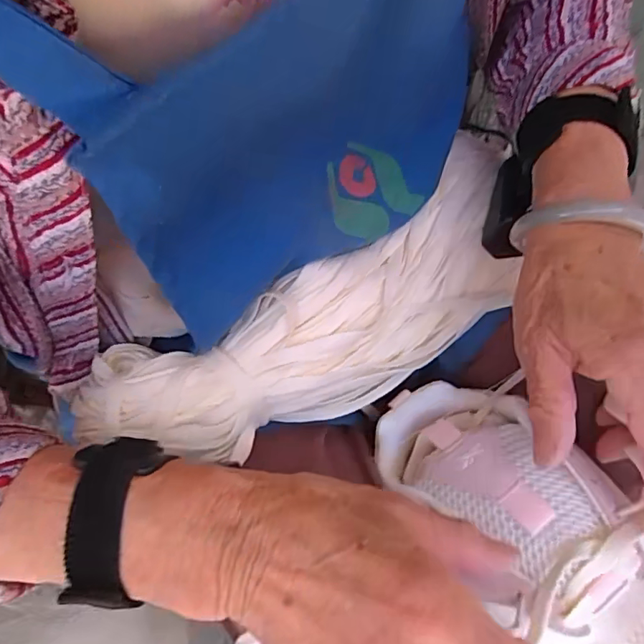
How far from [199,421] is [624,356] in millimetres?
203

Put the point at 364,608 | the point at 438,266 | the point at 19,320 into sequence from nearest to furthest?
the point at 364,608, the point at 19,320, the point at 438,266

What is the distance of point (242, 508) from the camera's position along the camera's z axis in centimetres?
19.5

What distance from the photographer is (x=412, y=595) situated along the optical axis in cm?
16.8

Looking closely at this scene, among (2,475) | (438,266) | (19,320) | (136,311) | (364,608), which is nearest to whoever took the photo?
(364,608)

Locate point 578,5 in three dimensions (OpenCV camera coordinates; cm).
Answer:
(14.5, -17.9, 28.9)

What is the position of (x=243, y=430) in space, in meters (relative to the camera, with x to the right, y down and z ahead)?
(-0.044, 0.061, 0.287)

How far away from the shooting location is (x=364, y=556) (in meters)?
0.180

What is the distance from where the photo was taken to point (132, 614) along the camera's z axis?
42.5cm

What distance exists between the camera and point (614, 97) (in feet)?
0.877

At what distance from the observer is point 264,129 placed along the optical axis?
238mm

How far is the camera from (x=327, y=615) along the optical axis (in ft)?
0.574

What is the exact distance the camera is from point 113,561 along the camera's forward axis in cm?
19.0

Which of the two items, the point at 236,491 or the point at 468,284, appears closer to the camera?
the point at 236,491

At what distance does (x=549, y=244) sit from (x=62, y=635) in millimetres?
465

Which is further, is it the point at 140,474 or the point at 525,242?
the point at 525,242

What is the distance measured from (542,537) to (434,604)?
0.296 feet

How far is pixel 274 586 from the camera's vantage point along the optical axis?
182mm

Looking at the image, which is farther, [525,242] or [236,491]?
[525,242]

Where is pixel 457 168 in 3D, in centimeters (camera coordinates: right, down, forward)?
(9.6, -10.8, 36.0)

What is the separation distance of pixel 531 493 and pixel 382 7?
233 mm

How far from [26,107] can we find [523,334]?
0.737ft

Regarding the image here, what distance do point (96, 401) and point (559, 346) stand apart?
23.5 cm
